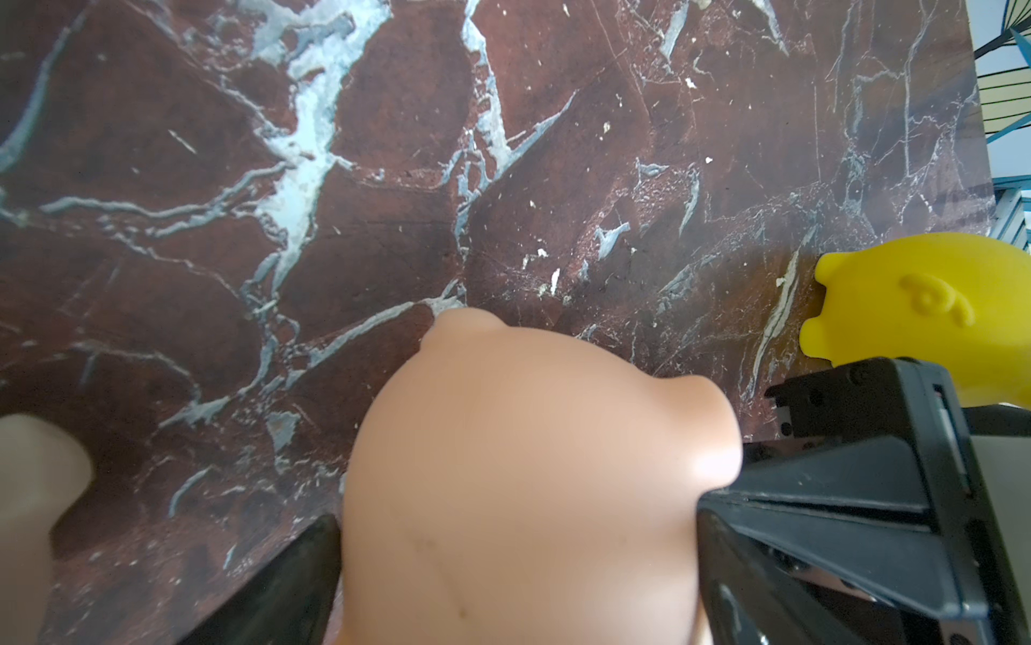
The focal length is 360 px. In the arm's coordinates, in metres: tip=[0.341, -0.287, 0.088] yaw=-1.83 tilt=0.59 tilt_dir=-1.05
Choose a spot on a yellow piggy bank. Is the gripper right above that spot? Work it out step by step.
Yellow piggy bank: pixel (929, 296)
Where the gripper would land: (514, 525)
Offset right in the image ≈ 0.246 m
Offset up in the image ≈ 0.055 m
Image right, in the arm's axes = (cos(yaw), sin(yaw)) = (cos(-1.83), sin(-1.83)) = (-0.256, -0.967)
Image up, in the arm's axes = (-sin(yaw), cos(yaw)) = (0.967, -0.256)
Move = offset right × image right + offset up × image up = 0.246 × (-0.256, -0.967) + 0.055 × (0.967, -0.256) = (-0.010, -0.252) m
New position = tip + move = (0.341, -0.287) + (-0.010, -0.252) = (0.331, -0.539) m
Length of the move = √((-0.010)² + (-0.252)²) = 0.252 m
Lined up (within 0.02 m)? 0.252 ≥ 0.02, so no
